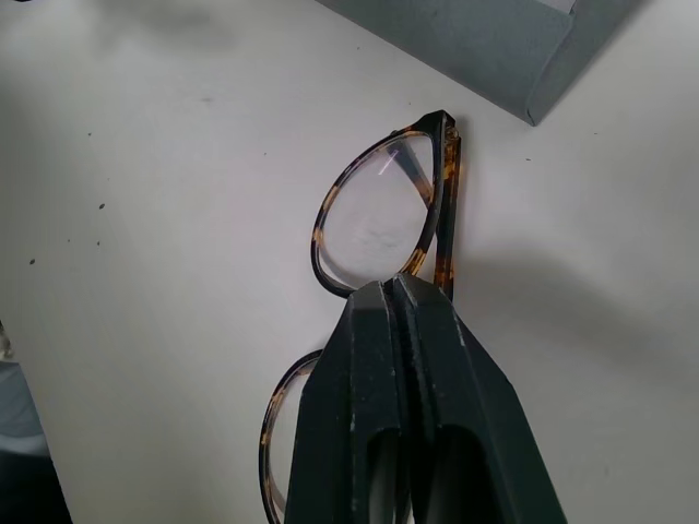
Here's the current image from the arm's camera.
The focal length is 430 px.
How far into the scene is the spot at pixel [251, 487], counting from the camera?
12.5 centimeters.
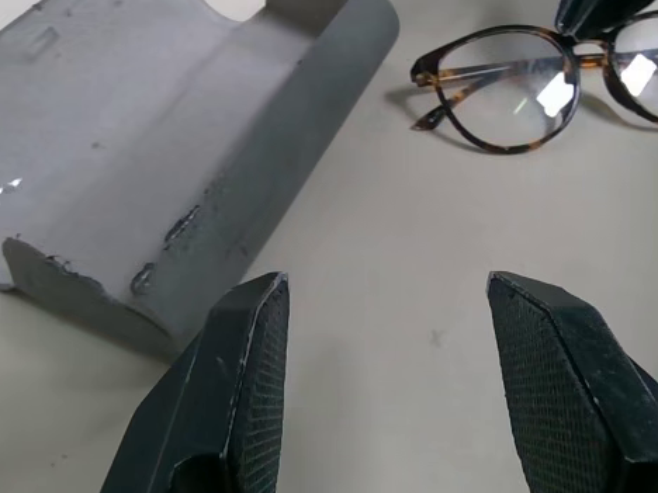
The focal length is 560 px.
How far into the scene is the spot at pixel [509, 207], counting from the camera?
18.2 centimeters.
